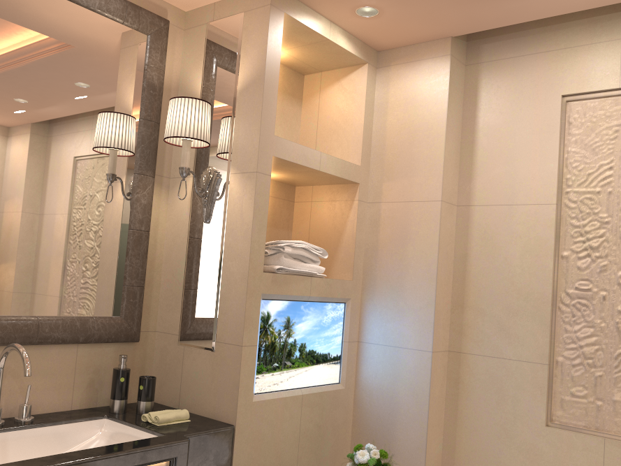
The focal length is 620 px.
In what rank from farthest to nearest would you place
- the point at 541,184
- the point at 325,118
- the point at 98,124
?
the point at 325,118
the point at 541,184
the point at 98,124

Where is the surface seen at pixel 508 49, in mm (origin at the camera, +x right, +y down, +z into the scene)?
(854, -791, 2712)

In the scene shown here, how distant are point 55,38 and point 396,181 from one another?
1.50m

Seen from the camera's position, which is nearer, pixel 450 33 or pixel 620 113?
pixel 620 113

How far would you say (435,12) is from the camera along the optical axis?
249cm

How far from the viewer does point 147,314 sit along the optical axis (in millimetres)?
2502

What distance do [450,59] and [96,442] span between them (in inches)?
82.0

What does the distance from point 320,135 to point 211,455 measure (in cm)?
157

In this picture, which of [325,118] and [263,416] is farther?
[325,118]

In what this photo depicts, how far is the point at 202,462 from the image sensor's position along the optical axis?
6.81 feet

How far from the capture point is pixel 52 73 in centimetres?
215

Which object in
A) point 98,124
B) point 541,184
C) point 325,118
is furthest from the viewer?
point 325,118

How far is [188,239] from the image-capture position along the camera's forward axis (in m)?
2.47

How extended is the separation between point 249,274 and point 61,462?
2.96 feet

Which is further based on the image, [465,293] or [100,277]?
[465,293]

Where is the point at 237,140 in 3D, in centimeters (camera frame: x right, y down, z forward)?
(-28, -35, 237)

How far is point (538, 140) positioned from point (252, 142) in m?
1.19

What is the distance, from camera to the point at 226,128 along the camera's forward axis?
241 centimetres

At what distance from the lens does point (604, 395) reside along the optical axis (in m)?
2.35

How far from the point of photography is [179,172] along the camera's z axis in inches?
91.0

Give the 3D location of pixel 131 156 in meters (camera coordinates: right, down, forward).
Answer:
(-0.70, -0.30, 2.41)

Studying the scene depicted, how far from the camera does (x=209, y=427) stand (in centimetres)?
215

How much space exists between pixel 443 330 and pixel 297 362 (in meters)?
0.66
